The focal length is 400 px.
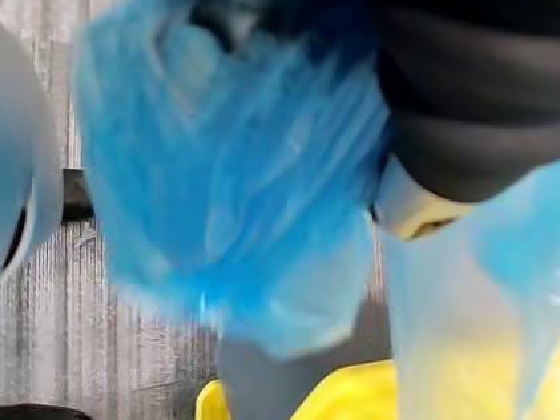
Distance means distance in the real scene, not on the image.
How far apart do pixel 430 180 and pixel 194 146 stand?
5.0cm

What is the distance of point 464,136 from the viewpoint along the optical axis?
0.057 meters

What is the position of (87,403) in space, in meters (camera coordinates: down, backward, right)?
(0.258, -0.601, -0.254)

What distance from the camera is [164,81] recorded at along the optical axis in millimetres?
84

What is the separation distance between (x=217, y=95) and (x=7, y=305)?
24.33 inches

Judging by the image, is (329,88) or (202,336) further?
(202,336)

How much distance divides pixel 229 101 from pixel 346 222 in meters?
0.038

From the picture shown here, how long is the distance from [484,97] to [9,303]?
0.663 m

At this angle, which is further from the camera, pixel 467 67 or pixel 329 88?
pixel 329 88

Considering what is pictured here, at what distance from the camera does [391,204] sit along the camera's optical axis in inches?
3.32

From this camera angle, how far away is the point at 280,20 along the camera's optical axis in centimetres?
7.2

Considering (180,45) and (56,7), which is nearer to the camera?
(180,45)

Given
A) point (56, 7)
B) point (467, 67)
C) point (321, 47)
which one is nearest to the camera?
point (467, 67)

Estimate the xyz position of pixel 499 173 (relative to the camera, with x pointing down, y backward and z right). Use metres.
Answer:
(-0.006, -0.060, 0.036)

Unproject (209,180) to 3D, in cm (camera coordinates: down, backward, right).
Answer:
(-0.7, -9.2, -1.5)

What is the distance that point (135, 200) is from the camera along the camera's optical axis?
0.329 ft

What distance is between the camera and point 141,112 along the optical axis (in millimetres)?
90

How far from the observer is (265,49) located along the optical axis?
0.248ft

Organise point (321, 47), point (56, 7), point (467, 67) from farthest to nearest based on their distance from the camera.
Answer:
1. point (56, 7)
2. point (321, 47)
3. point (467, 67)

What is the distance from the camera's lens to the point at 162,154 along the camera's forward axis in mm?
93

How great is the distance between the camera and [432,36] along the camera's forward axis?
0.161 ft

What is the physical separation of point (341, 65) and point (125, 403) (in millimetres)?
650

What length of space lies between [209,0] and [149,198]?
0.047 meters
